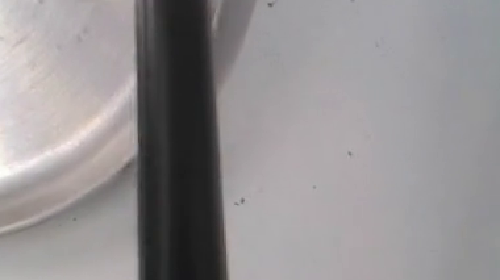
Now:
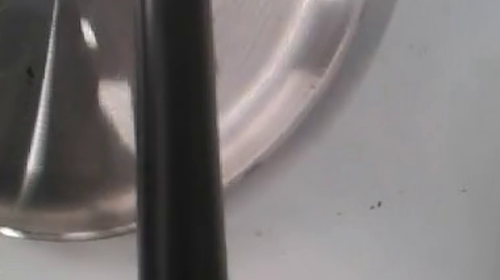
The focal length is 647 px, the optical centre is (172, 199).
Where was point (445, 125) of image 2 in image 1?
[299, 124]
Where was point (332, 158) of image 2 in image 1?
hidden
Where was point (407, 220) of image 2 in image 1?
[268, 211]
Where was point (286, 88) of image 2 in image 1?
hidden
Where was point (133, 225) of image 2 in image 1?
[13, 224]
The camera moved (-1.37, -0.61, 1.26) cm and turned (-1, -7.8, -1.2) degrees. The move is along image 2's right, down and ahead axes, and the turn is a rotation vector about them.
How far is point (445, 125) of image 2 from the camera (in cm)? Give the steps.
In image 1: (299, 124)
Lens distortion: small
With the camera's turn undone = (299, 124) rotated by (1, 7.8, 1.2) degrees = (396, 113)
Disparity in x = 396 - 445 = -49 px
Pixels from centre = 396 - 172 = 224 px
Depth = (focal length · move right - pixels from centre · move ahead) / disparity = (647 · (-1.37) - 224 · 1.26) / (-49) = (-886.39 - 282.24) / (-49) = -1168.63 / (-49) = 23.8 cm
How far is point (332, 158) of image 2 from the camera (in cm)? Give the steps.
In image 1: hidden, so can't triangulate
Estimated depth ≈ 25.7 cm
